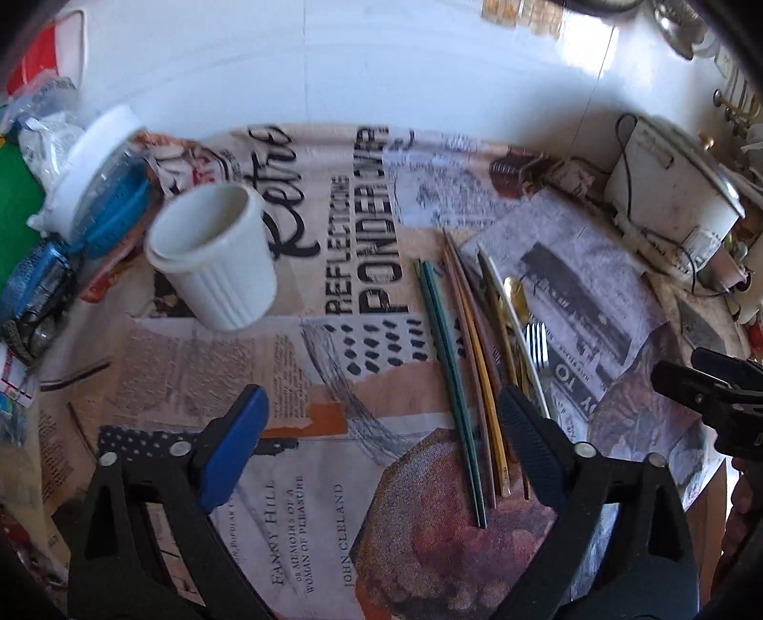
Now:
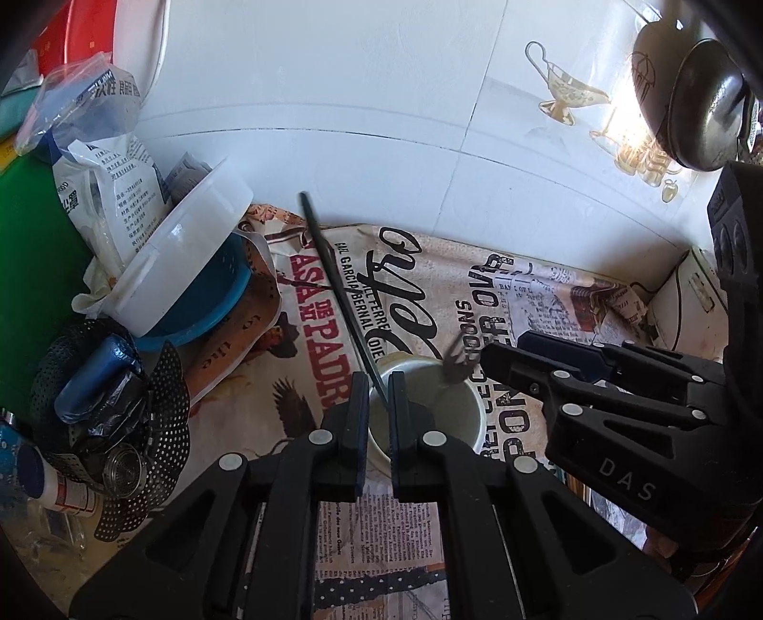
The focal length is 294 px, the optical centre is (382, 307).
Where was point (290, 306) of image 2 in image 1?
hidden
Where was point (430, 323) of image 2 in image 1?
[299, 197]
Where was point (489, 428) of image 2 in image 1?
[341, 277]
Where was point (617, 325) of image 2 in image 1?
[559, 199]
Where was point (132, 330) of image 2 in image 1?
[63, 233]
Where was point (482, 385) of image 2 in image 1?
[342, 238]
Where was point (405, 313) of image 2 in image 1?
[276, 193]
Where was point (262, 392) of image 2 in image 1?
[148, 270]
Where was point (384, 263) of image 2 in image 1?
[268, 162]
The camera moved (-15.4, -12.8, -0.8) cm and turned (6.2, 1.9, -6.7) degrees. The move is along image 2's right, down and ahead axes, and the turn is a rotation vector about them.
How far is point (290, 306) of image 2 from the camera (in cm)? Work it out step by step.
Same point in image 1: hidden, so can't triangulate
Estimated depth ≈ 32.5 cm
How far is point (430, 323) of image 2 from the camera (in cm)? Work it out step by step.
Same point in image 1: (299, 197)
Lens distortion: too large to triangulate
Estimated depth ≈ 34.5 cm
